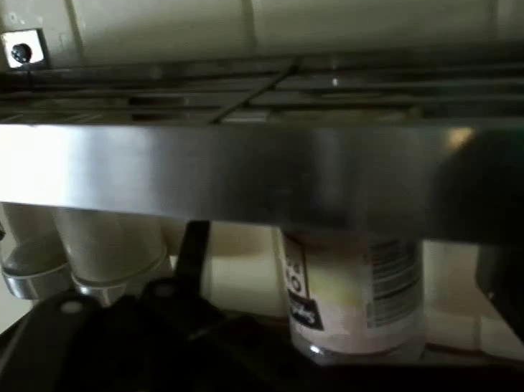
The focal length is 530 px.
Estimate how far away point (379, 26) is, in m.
0.176
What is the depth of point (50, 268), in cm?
24.3
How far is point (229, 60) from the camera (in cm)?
19.6
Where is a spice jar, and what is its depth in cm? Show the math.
Position in the image: (352, 294)
Edge pixels: (286, 297), (423, 293)
Size in the image = sqrt((423 - 286)^2 + (297 - 293)^2) = 137 px
True size ≈ 4.1 cm
Depth = focal length * true size / size in the image = 530 * 4.1 / 137 = 15.9 cm
